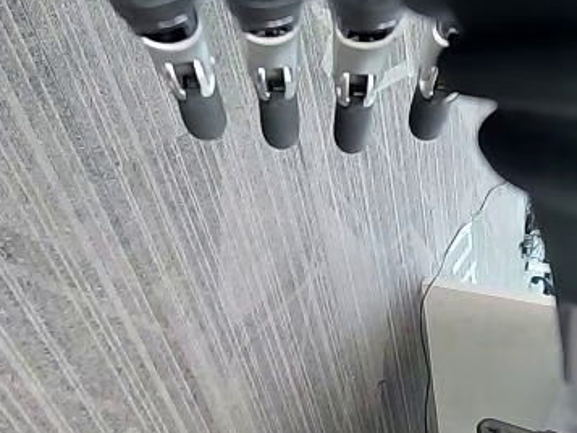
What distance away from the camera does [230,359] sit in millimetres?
1004

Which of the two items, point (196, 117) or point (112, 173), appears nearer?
point (196, 117)

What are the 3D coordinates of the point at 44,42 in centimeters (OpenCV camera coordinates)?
(-30.0, -21.5, 68.8)

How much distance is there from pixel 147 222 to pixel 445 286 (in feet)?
3.93

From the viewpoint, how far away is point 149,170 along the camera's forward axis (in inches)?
32.12

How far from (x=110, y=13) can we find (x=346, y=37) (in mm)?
711

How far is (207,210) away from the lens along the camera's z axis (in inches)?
36.21

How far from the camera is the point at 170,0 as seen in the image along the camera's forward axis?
103 mm

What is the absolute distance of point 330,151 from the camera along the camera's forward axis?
48.12 inches

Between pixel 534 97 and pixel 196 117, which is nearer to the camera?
pixel 534 97

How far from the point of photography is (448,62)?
0.06 metres

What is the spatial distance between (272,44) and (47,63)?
0.64m

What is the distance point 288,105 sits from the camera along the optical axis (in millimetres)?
174

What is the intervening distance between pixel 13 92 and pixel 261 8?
0.65m

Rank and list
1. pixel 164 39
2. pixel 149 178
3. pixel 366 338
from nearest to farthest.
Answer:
pixel 164 39, pixel 149 178, pixel 366 338

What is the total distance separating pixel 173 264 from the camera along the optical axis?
2.849 ft

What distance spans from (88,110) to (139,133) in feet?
0.27

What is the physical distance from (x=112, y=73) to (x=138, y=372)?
45.6cm

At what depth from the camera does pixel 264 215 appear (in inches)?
41.29

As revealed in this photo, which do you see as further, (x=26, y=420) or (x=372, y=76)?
(x=26, y=420)

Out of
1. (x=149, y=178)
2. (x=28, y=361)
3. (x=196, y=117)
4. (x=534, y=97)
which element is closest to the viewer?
(x=534, y=97)

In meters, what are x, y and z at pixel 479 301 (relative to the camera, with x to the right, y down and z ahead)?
(0.650, 0.290, 1.633)

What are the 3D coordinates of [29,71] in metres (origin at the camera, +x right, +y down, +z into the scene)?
(-0.314, -0.175, 0.677)
